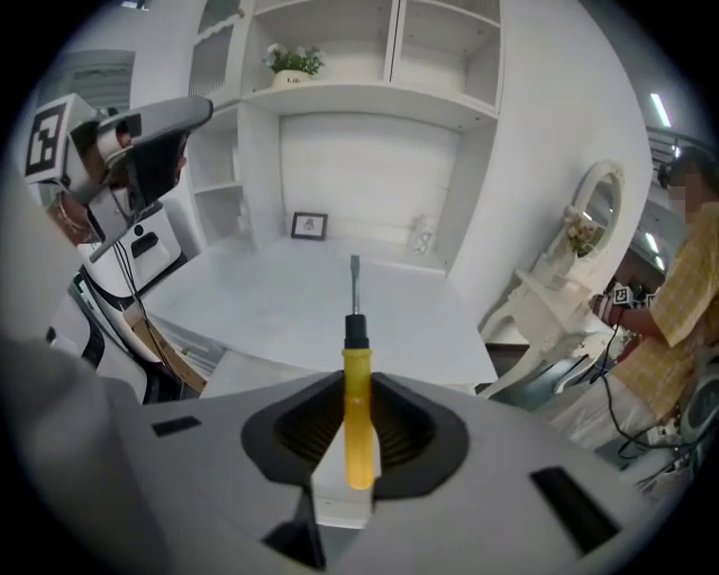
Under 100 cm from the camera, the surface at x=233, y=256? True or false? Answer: True.
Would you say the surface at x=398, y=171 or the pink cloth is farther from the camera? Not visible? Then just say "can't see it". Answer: can't see it
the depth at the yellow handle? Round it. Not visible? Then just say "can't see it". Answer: 10 cm.
